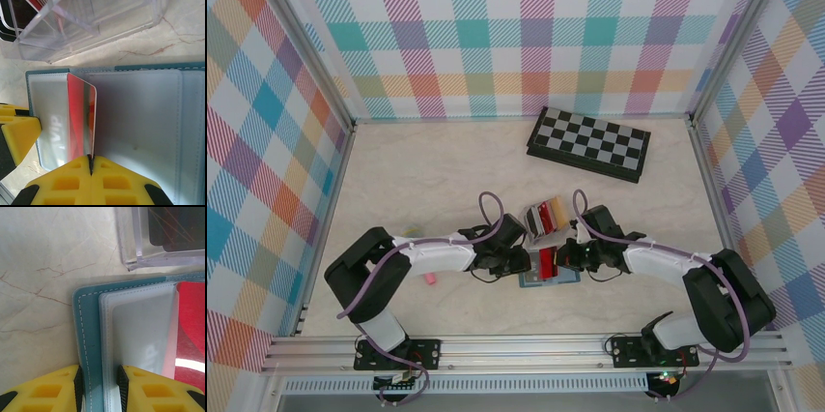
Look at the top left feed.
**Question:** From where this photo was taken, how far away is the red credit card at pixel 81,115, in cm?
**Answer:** Depth: 11.5 centimetres.

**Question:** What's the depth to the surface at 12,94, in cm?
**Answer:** I'd estimate 19.5 centimetres.

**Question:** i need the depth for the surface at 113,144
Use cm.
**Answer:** 10.9 centimetres.

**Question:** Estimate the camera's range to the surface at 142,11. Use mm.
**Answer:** Roughly 88 millimetres from the viewpoint.

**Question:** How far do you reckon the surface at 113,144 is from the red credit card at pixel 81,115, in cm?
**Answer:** About 2.9 centimetres apart.

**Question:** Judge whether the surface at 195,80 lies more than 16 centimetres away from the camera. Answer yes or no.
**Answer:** no

